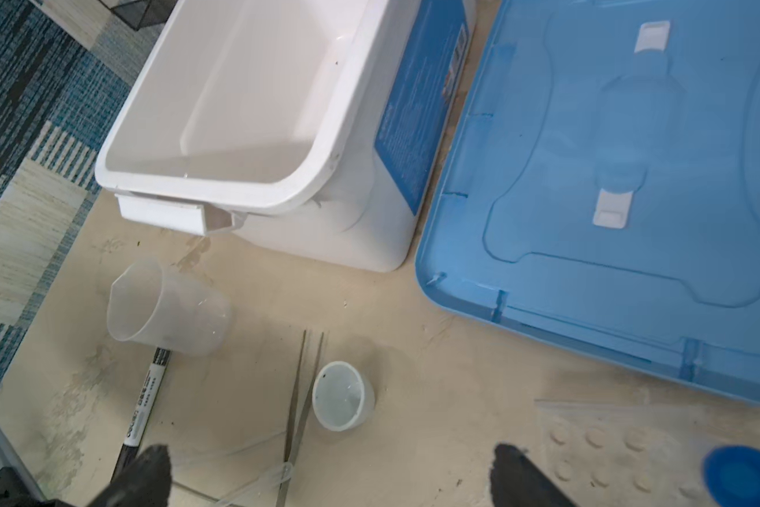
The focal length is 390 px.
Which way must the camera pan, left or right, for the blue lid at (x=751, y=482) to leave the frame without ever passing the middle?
left
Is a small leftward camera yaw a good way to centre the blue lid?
no
